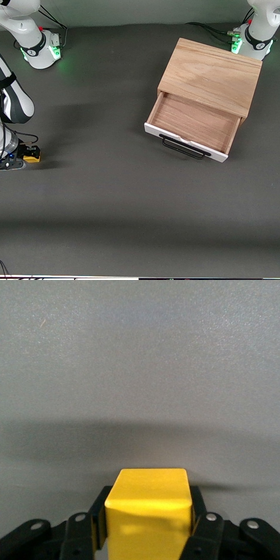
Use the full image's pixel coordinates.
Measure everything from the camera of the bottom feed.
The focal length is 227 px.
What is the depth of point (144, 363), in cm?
16.2
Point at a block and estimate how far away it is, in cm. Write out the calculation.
Location: (148, 510)
Edges: (105, 514), (192, 514)
Size in the image = 192 - 105 = 87 px
Real size ~ 4.9 cm
Depth = focal length * real size / size in the image = 227 * 4.9 / 87 = 12.8 cm
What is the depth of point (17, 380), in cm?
16.7
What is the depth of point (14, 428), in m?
0.172
